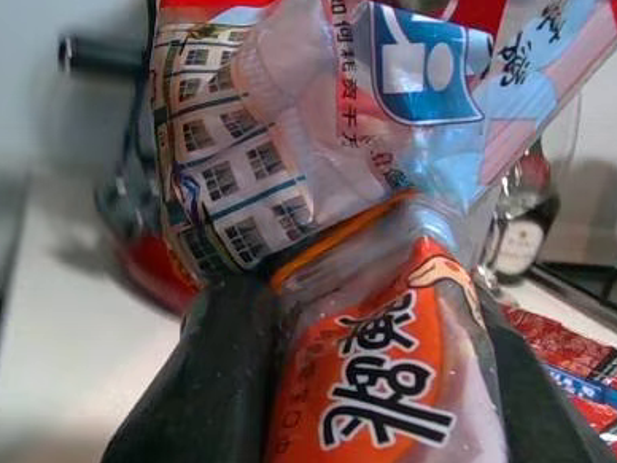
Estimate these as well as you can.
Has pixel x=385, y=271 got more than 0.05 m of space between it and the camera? Yes.
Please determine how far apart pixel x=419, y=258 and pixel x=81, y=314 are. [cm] Approximately 34.1 cm.
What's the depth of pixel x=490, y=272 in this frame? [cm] I'd say 60.6 cm.
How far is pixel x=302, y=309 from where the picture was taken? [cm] The camera is 7.6 cm from pixel x=302, y=309.
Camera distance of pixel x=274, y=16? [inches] Depth: 3.4 in.
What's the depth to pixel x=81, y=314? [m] Pixel x=81, y=314 sits about 0.377 m away.
